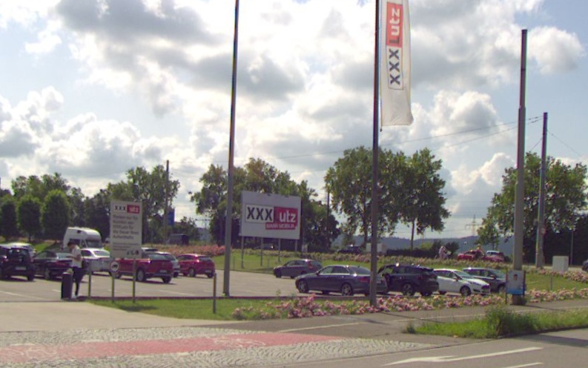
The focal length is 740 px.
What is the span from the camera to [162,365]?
11236mm

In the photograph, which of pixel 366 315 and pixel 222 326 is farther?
pixel 366 315

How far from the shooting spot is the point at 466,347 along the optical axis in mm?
15341

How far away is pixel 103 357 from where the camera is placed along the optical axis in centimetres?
1156

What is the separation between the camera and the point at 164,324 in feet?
55.5

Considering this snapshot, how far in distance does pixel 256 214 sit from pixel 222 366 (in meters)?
60.0

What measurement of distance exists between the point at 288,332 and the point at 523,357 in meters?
5.27

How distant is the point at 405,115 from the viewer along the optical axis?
2369 cm

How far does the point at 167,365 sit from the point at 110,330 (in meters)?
4.34

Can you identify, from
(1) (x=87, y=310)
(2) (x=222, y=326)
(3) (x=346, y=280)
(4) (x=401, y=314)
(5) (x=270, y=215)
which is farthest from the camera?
(5) (x=270, y=215)

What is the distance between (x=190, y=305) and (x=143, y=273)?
14.8 metres

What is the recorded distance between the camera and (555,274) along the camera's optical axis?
5233 cm

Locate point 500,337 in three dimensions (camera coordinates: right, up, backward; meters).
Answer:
(4.82, -3.47, -17.49)

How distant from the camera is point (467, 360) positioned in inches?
514

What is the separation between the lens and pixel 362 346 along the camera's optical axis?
1505 cm

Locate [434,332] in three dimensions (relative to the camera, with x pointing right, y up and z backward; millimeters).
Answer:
(3315, -3395, -17614)

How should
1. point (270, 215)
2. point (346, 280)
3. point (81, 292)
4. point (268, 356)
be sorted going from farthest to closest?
point (270, 215)
point (346, 280)
point (81, 292)
point (268, 356)

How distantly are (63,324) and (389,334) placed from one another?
24.3ft

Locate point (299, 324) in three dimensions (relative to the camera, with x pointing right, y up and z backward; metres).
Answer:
(0.11, -3.31, -17.95)

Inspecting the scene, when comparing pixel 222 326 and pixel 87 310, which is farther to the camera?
pixel 87 310

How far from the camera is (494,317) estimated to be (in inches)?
718

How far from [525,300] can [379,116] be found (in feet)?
31.2

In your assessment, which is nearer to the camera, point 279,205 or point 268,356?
point 268,356
